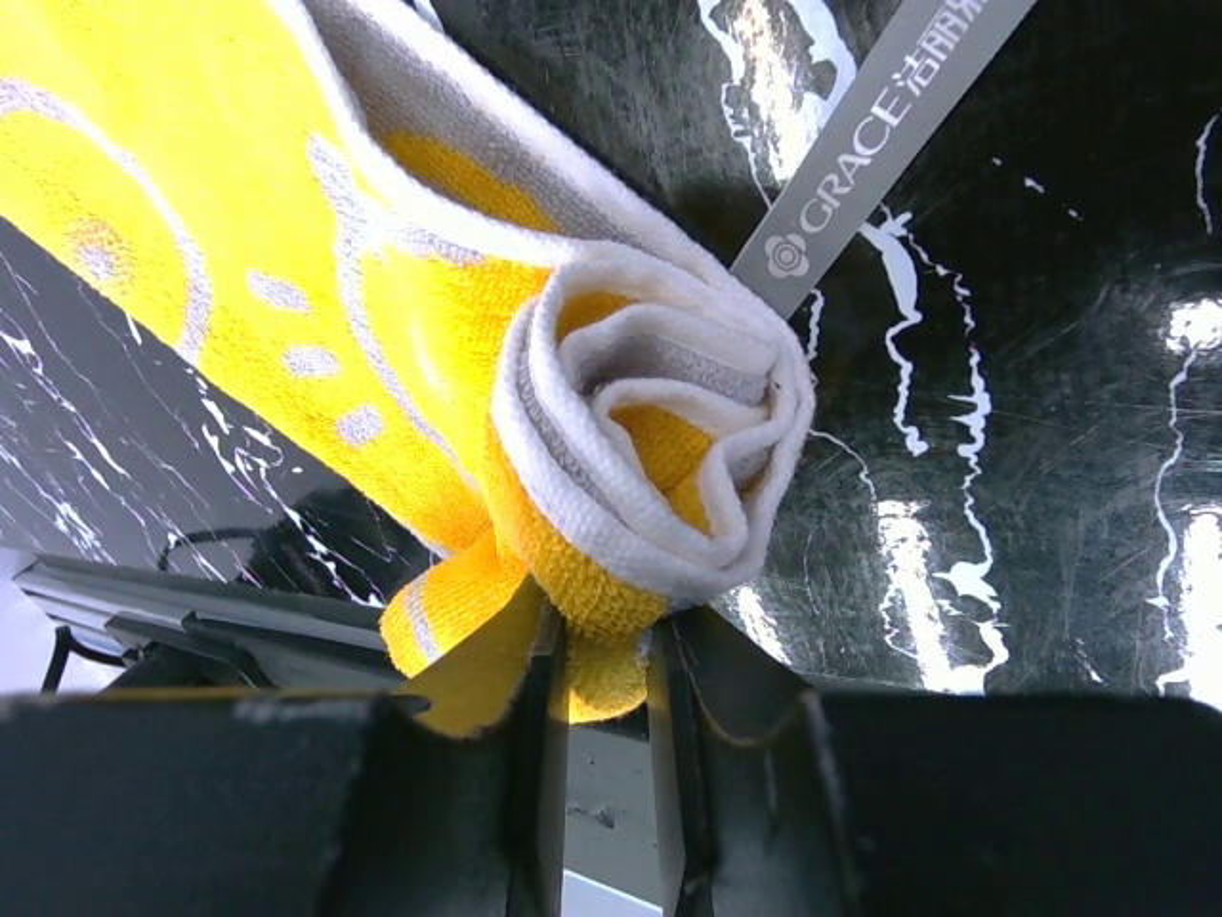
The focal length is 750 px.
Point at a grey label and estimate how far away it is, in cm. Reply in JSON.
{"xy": [936, 46], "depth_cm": 9.1}
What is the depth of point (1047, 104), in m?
0.089
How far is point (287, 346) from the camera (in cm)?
19.0
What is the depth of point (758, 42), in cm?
10.1
